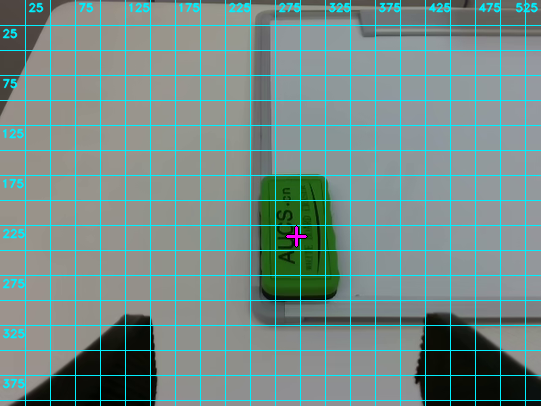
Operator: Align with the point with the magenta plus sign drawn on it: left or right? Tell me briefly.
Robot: Right!
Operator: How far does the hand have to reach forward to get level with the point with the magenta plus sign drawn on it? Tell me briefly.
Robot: That'd be 26.9cm.
